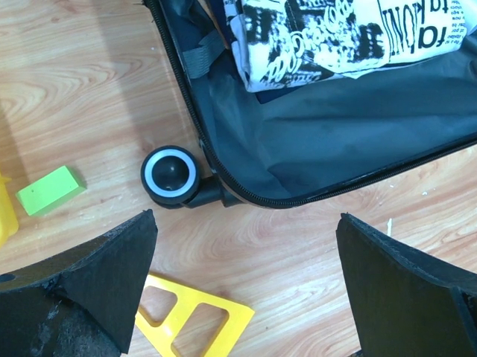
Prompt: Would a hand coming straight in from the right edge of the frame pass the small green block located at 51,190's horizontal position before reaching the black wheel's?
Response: no

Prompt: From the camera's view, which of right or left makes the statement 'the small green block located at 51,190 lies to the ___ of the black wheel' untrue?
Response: right

